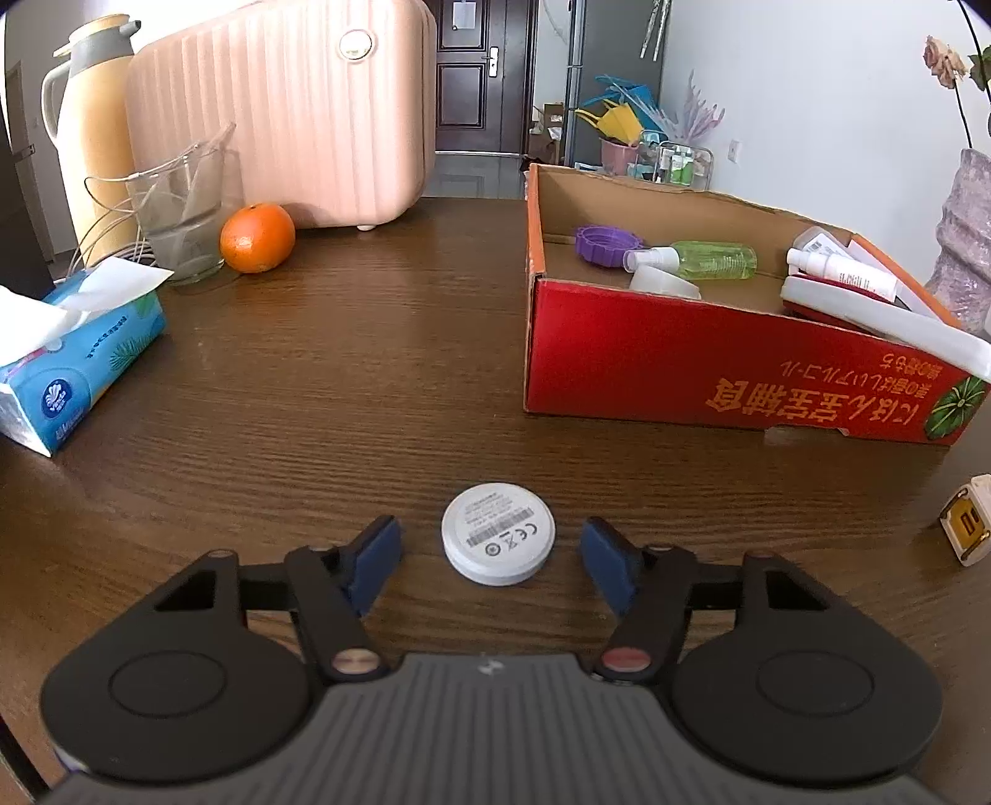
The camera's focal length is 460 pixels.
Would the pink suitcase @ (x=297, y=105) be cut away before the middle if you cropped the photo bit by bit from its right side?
no

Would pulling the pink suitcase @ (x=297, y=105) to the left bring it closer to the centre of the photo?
no

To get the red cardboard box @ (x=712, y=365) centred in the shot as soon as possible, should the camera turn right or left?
right

